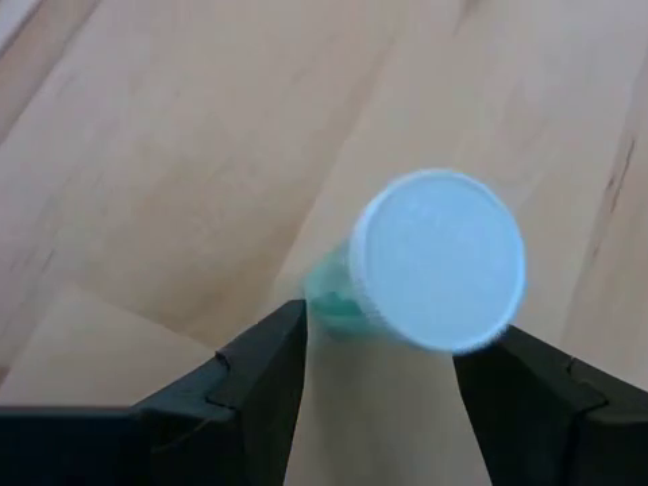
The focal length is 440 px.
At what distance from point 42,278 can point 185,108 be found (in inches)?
2.24

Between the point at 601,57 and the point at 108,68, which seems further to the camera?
the point at 601,57

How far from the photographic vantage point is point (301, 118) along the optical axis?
131 mm

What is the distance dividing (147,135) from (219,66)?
0.03 m

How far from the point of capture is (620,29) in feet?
0.55

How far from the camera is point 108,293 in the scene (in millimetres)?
112

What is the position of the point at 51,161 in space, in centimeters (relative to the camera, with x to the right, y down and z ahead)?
(-6.9, -2.1, 11.4)

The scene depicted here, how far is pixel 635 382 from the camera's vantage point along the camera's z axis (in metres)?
0.14

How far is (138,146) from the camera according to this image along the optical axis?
0.12 meters

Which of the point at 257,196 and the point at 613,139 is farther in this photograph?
the point at 613,139

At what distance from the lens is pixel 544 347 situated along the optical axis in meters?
0.08

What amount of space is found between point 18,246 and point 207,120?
0.06 meters

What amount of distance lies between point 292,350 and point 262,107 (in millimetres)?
75

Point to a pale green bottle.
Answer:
(432, 263)

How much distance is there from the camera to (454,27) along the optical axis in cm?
15.0

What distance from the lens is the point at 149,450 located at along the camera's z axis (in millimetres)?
36

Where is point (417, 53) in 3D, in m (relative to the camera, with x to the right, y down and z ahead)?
(0.031, -0.063, 0.144)

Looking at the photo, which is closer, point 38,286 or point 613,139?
point 38,286
